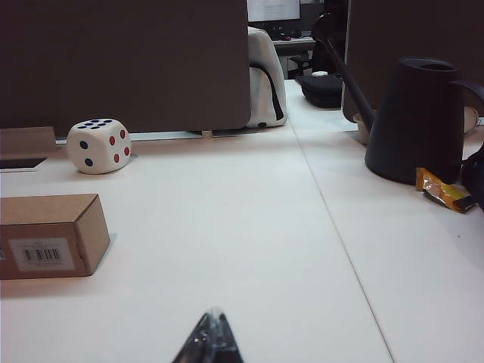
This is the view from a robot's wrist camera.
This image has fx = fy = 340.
Q: Along the gripper's pointing direction, how far is the fingertip plane from the box near x=48, y=234?
[a] 20 cm
[b] 40 cm
A: [a]
